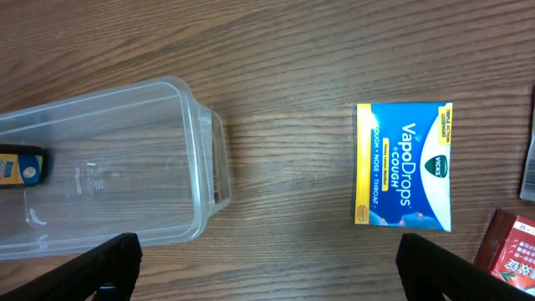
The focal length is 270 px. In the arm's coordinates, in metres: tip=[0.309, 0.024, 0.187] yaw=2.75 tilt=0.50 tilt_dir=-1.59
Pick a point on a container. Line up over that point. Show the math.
Container: pixel (130, 138)
Going straight down, the gripper lands at: (302, 188)
Error right in the image: about -0.213 m
Error up in the image: about 0.056 m
Image right, in the arm's axes = (cos(yaw), sin(yaw)) = (cos(2.75), sin(2.75)) = (-0.924, 0.382)
Image up, in the arm's axes = (-sin(yaw), cos(yaw)) = (-0.382, -0.924)
Move = error right * image right + error up * image up = -0.213 * (-0.924, 0.382) + 0.056 * (-0.382, -0.924) = (0.175, -0.133) m
Target = tip + move = (0.309, 0.024) + (0.175, -0.133) = (0.484, -0.109) m
Distance to move = sqrt(0.175^2 + (-0.133)^2) = 0.220 m
Lined up before the move (within 0.02 m)? 0.220 >= 0.02, so no
